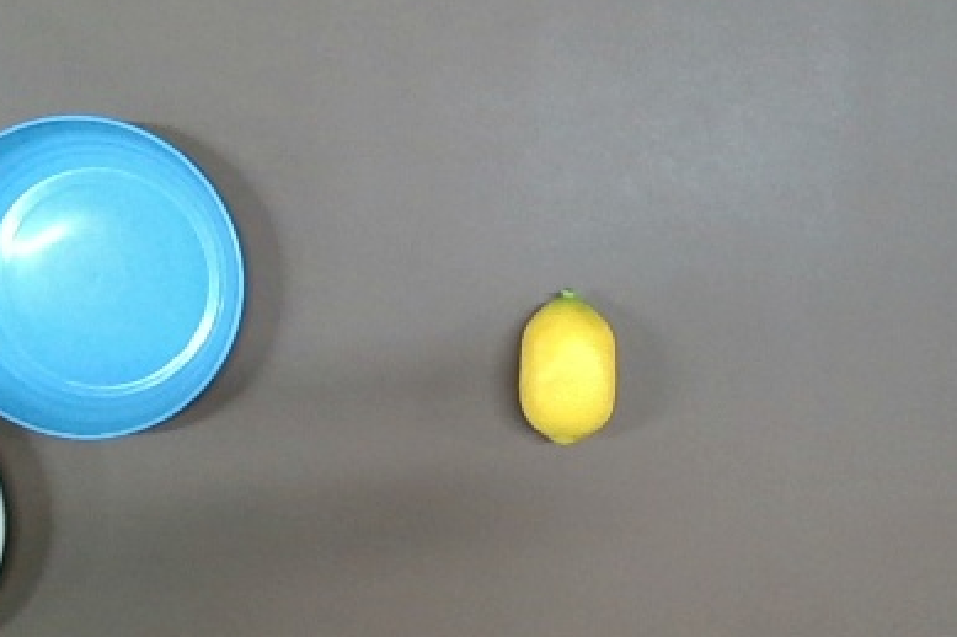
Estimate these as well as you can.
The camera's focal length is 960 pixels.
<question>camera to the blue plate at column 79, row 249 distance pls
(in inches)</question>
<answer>Estimated at 23.3 in.</answer>
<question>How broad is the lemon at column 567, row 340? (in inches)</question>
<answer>2.2 in, roughly.</answer>
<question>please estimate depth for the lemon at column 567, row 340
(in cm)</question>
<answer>About 55.8 cm.</answer>
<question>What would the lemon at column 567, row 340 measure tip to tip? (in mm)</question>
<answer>About 93 mm.</answer>
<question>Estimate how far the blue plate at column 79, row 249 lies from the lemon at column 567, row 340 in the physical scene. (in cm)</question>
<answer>Straight line: 31.2 cm.</answer>
